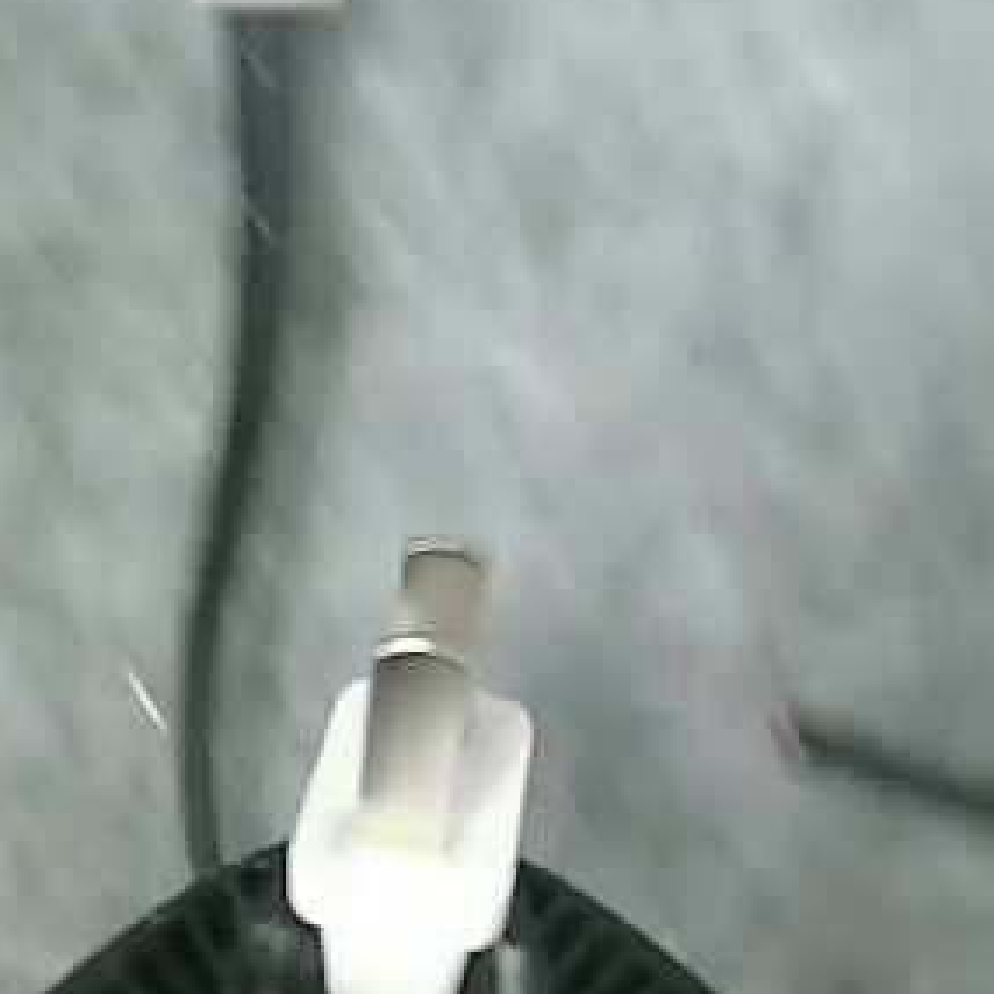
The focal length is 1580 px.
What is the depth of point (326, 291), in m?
0.139
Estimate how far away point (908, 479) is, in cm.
15.6
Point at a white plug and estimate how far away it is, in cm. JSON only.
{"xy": [413, 803], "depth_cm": 11.5}
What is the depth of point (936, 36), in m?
0.137
